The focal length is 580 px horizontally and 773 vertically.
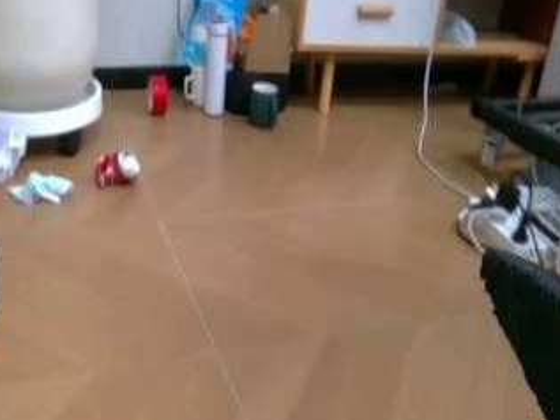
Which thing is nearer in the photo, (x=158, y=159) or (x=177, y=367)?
(x=177, y=367)

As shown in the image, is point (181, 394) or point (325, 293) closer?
point (181, 394)

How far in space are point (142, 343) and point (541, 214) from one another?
101.5 centimetres

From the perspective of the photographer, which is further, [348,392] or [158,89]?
[158,89]

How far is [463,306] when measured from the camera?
115.3 centimetres

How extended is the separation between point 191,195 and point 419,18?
3.267ft

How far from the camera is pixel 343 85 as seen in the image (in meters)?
2.278

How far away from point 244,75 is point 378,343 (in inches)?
39.29

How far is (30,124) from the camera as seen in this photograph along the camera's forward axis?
1.358m

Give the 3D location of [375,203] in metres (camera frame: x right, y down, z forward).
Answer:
(0.225, -0.010, 1.466)

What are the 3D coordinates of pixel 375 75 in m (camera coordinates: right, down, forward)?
(0.372, -0.413, 2.447)

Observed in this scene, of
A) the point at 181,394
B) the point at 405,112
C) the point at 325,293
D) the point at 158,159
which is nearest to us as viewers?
the point at 181,394

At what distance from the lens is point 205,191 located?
1402 millimetres

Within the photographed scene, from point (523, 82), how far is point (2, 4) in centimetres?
185.5

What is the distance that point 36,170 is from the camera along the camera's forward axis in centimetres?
136.7

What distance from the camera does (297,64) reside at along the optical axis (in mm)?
2158

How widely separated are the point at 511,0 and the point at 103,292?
1955 mm

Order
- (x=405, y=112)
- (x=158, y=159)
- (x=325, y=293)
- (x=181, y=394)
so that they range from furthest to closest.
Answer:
(x=405, y=112)
(x=158, y=159)
(x=325, y=293)
(x=181, y=394)

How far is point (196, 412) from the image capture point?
814 millimetres

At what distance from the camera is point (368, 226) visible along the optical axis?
136.8 cm

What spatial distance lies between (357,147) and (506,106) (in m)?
0.399

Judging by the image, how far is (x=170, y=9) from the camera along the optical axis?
1944 mm

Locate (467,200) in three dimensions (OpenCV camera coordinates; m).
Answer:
(0.467, -0.016, 1.555)
